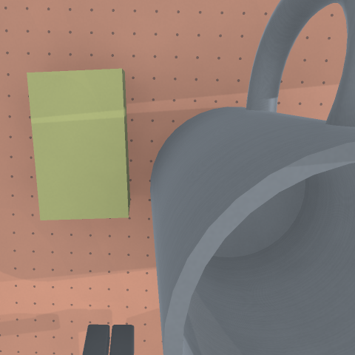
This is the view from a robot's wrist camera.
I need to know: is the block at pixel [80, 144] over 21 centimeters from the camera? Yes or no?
No
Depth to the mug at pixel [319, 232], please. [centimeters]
15.4
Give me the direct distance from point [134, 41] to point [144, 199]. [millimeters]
65
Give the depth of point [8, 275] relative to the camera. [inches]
6.8
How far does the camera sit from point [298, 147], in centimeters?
6.6
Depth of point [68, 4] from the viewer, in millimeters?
153
